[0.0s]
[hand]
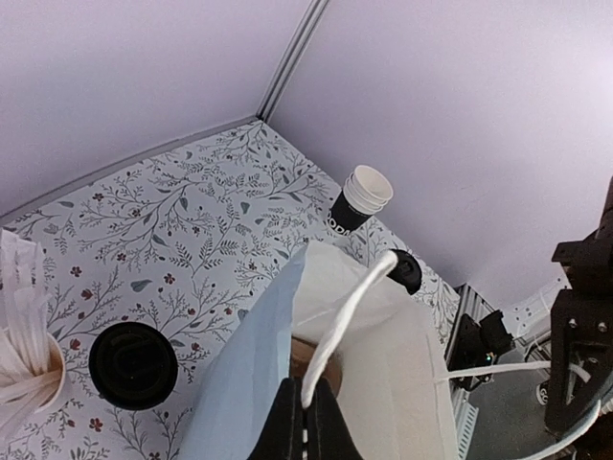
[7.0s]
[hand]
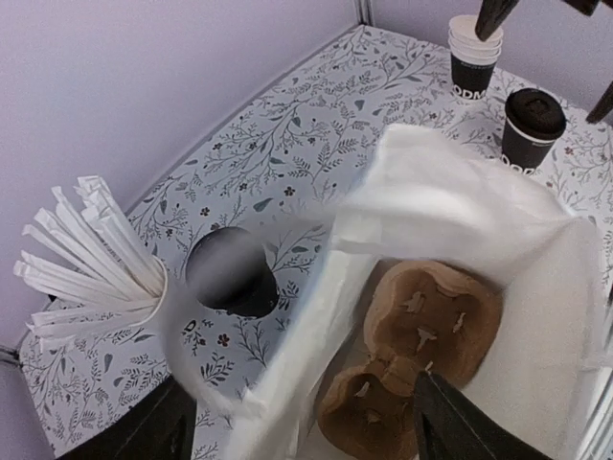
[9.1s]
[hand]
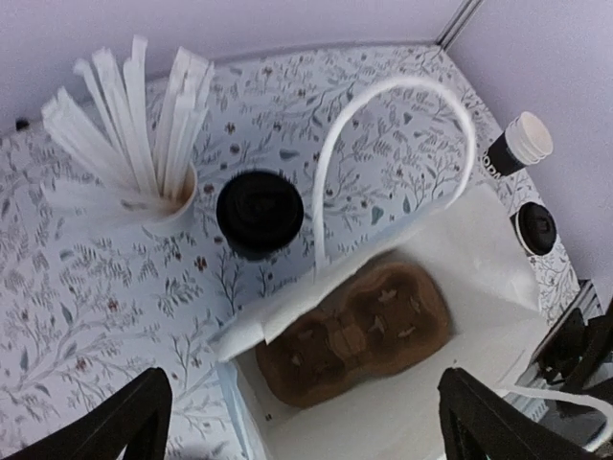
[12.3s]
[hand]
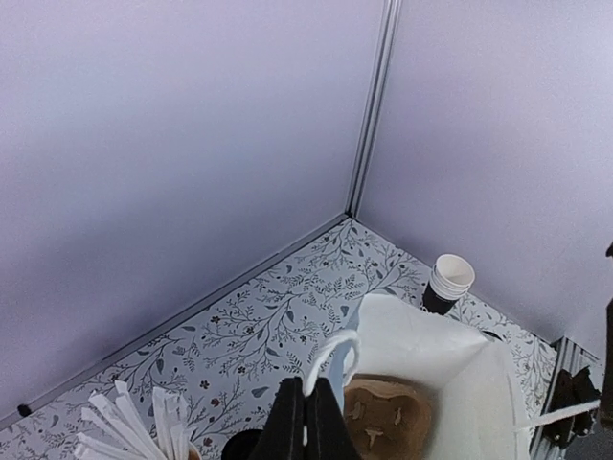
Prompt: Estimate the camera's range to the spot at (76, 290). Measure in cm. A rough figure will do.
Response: ~42 centimetres

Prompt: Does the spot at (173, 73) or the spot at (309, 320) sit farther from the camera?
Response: the spot at (309, 320)

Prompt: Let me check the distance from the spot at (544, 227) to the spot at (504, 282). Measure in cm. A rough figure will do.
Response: ~19 centimetres

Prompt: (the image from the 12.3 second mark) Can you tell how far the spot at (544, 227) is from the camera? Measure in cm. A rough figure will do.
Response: ~61 centimetres

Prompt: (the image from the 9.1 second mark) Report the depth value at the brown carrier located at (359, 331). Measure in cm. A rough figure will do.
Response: ~33 centimetres

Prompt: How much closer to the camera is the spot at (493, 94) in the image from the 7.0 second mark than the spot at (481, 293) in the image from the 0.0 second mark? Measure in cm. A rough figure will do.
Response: 28 centimetres

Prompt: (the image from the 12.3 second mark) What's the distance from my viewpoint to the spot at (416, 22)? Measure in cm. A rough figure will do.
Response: ~62 centimetres

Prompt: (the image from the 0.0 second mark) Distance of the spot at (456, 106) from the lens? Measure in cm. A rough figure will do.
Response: ~63 centimetres

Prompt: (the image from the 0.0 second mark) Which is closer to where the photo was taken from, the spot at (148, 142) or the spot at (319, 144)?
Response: the spot at (148, 142)

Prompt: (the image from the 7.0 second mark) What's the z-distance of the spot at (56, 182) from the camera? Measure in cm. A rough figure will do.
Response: ~44 centimetres

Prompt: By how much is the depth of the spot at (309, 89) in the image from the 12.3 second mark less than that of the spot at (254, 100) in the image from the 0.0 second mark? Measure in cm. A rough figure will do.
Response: 21 centimetres

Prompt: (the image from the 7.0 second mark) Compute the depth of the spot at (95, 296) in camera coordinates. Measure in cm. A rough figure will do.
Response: ~31 centimetres

